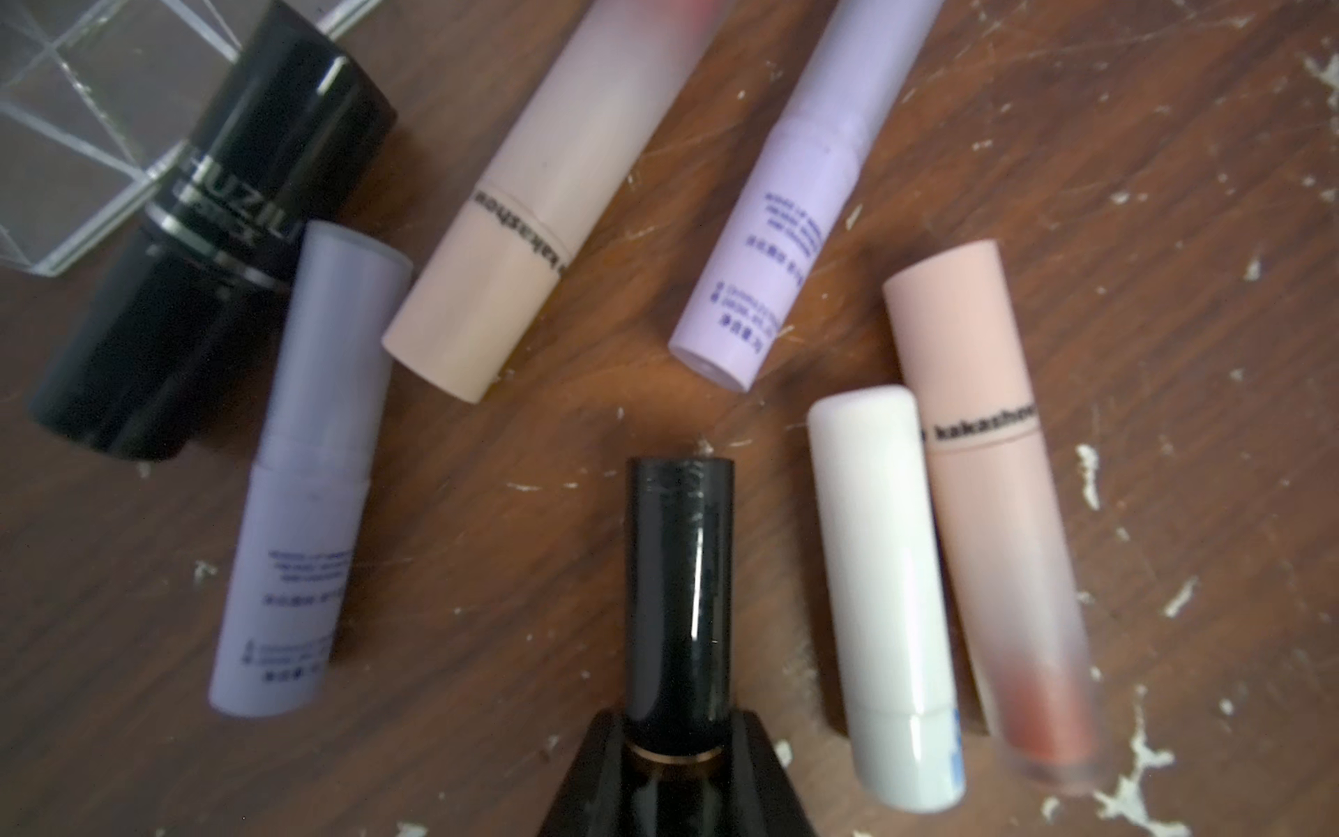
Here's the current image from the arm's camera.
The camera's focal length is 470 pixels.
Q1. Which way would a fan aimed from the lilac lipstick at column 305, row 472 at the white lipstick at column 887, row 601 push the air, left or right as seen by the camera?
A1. right

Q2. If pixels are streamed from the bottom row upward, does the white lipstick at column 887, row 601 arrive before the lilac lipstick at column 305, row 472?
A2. yes

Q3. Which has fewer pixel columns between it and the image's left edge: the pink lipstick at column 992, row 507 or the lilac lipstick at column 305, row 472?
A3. the lilac lipstick

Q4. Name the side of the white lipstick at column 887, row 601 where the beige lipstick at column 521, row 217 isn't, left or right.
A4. right

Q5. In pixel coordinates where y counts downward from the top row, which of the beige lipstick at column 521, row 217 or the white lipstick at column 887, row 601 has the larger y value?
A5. the white lipstick

